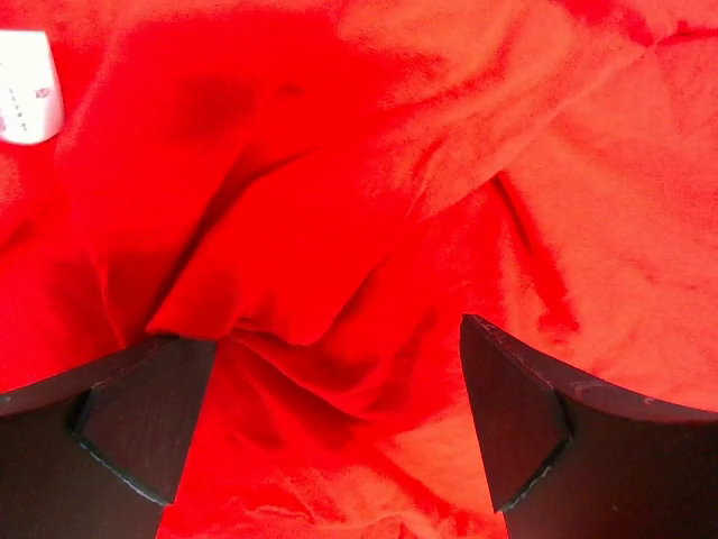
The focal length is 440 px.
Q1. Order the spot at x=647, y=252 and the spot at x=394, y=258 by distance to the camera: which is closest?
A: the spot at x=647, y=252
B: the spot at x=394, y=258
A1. B

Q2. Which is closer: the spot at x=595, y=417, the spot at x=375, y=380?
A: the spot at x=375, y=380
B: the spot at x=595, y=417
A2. B

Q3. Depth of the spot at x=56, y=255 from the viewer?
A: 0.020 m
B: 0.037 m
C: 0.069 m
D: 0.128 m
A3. D

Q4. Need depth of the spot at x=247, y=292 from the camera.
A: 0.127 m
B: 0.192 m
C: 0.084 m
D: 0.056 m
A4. A

